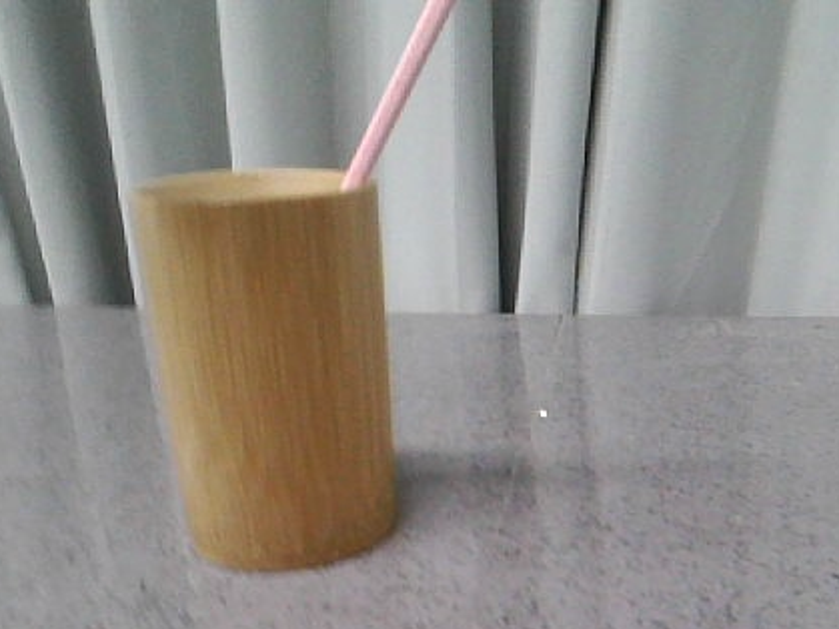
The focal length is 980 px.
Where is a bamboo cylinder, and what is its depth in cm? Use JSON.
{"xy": [261, 259], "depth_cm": 30.8}
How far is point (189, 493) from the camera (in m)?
0.352
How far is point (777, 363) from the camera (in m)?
0.562
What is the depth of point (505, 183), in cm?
67.2
